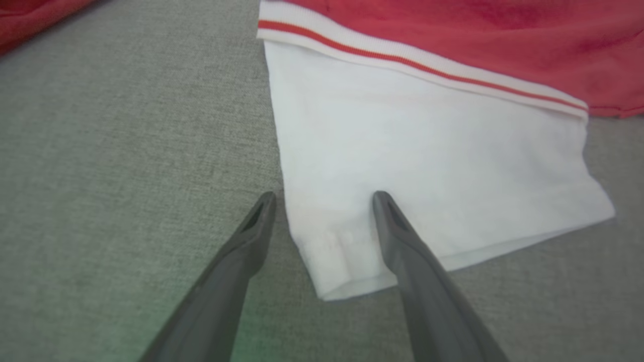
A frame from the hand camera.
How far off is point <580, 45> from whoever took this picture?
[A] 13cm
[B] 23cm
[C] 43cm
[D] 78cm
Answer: A
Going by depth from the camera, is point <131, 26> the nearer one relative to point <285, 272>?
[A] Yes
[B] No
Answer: B
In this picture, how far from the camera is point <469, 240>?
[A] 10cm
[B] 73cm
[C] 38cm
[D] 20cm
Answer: A
